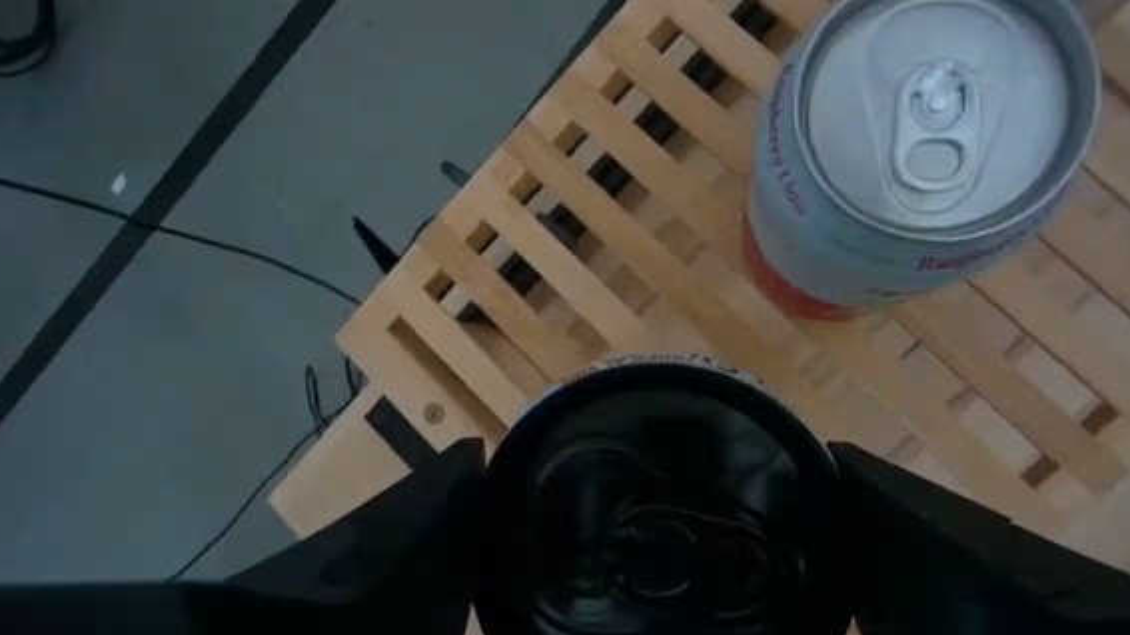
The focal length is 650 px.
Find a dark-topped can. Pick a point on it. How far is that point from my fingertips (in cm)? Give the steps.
Where the fingertips would meet: at (670, 478), depth: about 11.0 cm
Dark-topped can: at (655, 540), depth: about 9.0 cm
Forward = object depth - fingertip depth = 9.0 - 11.0 = -2.0 cm
Right of the fingertips: about -0.4 cm
Down from the fingertips: about 0.5 cm
Total distance = sqrt(forward^2 + right^2 + down^2) = sqrt((-2.0)^2 + (-0.4)^2 + 0.5^2) = 2.1 cm
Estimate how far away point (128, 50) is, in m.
1.44
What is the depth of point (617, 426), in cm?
9.1
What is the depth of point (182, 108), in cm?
142.2
